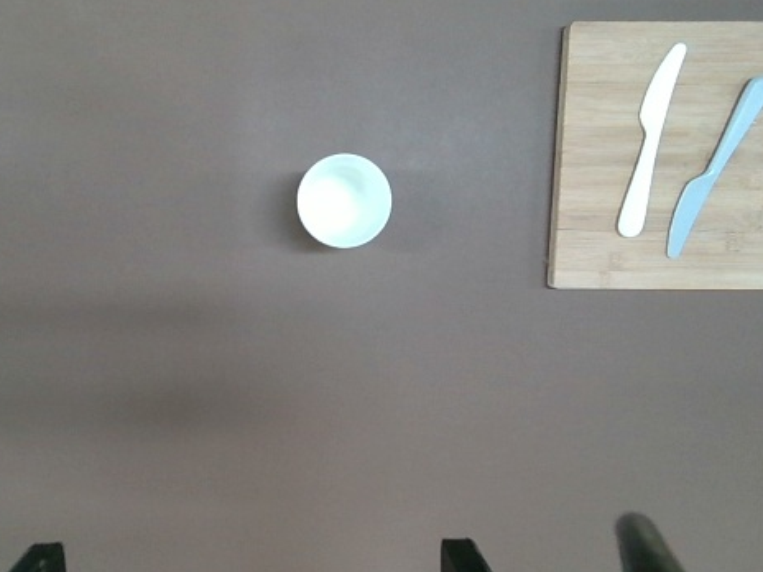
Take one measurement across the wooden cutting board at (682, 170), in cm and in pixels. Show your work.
Physical size ≈ 23.7 cm
Opposite edges: (682, 23), (682, 288)
Apparent size = 288 − 23 = 265 px
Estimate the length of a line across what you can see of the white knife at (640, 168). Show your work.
Physical size ≈ 17.0 cm
Opposite edges: (624, 236), (671, 48)
Apparent size = √((671 − 624)² + (236 − 48)²) = 194 px
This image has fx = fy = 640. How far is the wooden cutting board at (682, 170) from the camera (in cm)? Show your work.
Depth = focal length × physical size / apparent size = 640 × 23.7 / 265 = 57.2 cm
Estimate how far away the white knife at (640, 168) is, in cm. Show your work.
Depth = focal length × physical size / apparent size = 640 × 17.0 / 194 = 56.1 cm
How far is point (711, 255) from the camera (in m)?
0.591
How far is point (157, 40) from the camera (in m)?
0.576
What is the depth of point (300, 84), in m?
0.582
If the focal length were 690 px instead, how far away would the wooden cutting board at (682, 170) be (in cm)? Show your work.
Depth = focal length × physical size / apparent size = 690 × 23.7 / 265 = 61.7 cm
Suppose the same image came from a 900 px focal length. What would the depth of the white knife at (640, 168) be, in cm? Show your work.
Depth = focal length × physical size / apparent size = 900 × 17.0 / 194 = 78.9 cm
